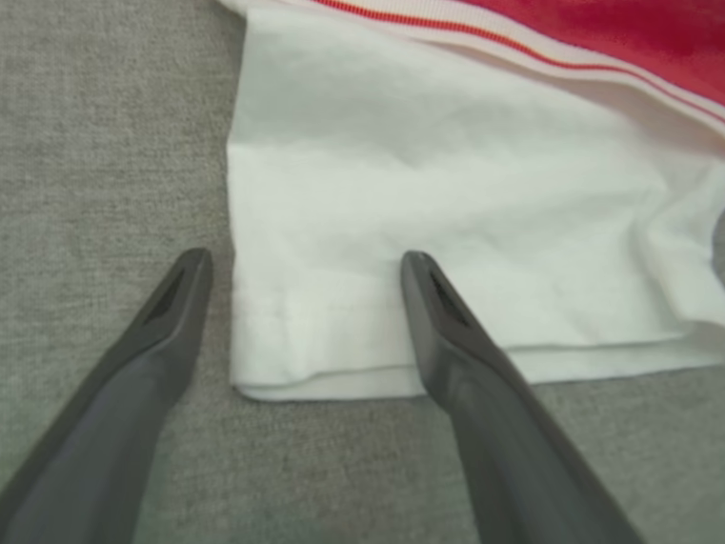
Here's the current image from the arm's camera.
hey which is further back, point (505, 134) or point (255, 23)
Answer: point (505, 134)
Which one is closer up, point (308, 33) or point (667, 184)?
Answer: point (308, 33)
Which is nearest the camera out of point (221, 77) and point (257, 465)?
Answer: point (257, 465)
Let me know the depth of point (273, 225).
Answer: approx. 10 cm
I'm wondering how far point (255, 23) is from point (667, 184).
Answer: approx. 11 cm
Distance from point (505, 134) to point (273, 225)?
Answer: approx. 6 cm
